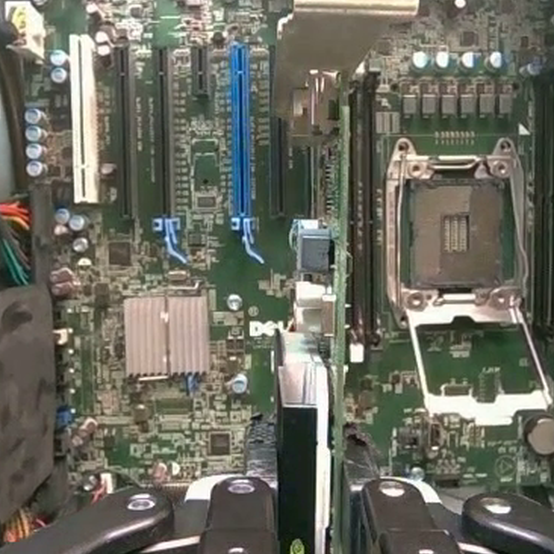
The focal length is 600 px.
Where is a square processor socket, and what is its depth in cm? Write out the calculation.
Pixel: (453, 214)
Edge pixels: (457, 179), (457, 288)
Span in the image = 288 - 179 = 109 px
True span: about 5.9 cm
Distance from the camera = focal length * true span / span in the image = 600 * 5.9 / 109 = 32.5 cm
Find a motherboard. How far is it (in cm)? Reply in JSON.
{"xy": [202, 224], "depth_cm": 32.2}
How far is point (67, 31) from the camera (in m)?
0.314
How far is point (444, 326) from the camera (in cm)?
32.8
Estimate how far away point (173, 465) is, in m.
0.329
